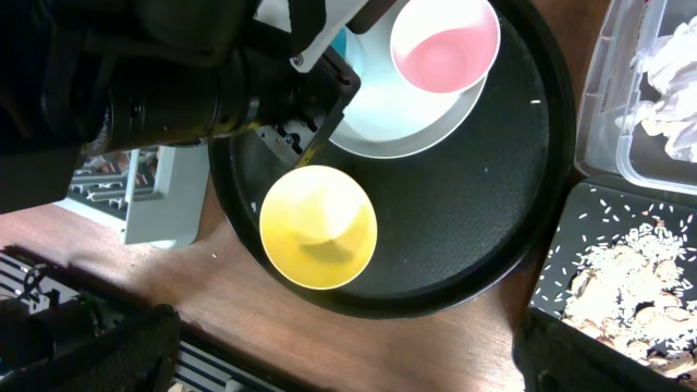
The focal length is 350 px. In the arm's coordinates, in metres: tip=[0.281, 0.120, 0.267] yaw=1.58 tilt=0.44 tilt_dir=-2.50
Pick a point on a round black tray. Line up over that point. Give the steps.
Round black tray: at (465, 197)
Spot straight below the gripper: (420, 209)
Offset right in the picture ≈ 0.044 m
Offset up in the picture ≈ 0.014 m
Picture right, in the arm's axes = (cos(yaw), sin(yaw)) = (cos(1.58), sin(1.58)) = (-0.009, 1.000)
Picture up, in the arm's axes = (-sin(yaw), cos(yaw)) = (-1.000, -0.009)
Move = offset right × picture right + offset up × picture up = 0.044 × (-0.009, 1.000) + 0.014 × (-1.000, -0.009) = (-0.014, 0.044) m
Goal = tip + move = (0.281, 0.120) + (-0.014, 0.044) = (0.267, 0.164) m
Distance to move = √((-0.014)² + 0.044²) = 0.046 m
Lined up before moving (within 0.02 m)? 0.046 ≥ 0.02, so no
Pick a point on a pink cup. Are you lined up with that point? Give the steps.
Pink cup: at (447, 31)
Spot straight below the gripper: (420, 209)
Offset right in the picture ≈ 0.023 m
Offset up in the picture ≈ 0.165 m
Picture right, in the arm's axes = (cos(yaw), sin(yaw)) = (cos(1.58), sin(1.58)) = (-0.009, 1.000)
Picture up, in the arm's axes = (-sin(yaw), cos(yaw)) = (-1.000, -0.009)
Move = offset right × picture right + offset up × picture up = 0.023 × (-0.009, 1.000) + 0.165 × (-1.000, -0.009) = (-0.165, 0.022) m
Goal = tip + move = (0.281, 0.120) + (-0.165, 0.022) = (0.116, 0.142) m
Distance to move = √((-0.165)² + 0.022²) = 0.166 m
Lined up (within 0.02 m)? 0.166 ≥ 0.02, so no
